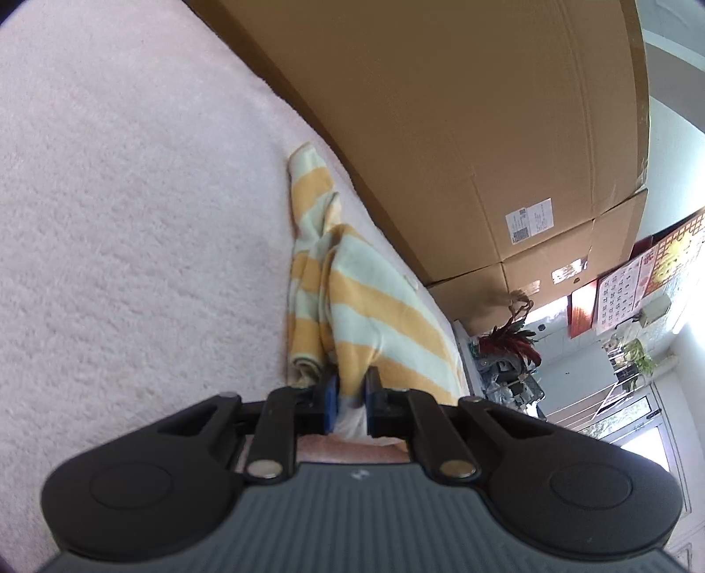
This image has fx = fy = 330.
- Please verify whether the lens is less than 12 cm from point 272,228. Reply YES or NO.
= NO
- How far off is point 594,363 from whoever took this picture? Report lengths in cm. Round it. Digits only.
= 105
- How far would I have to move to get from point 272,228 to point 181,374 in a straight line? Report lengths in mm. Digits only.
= 127
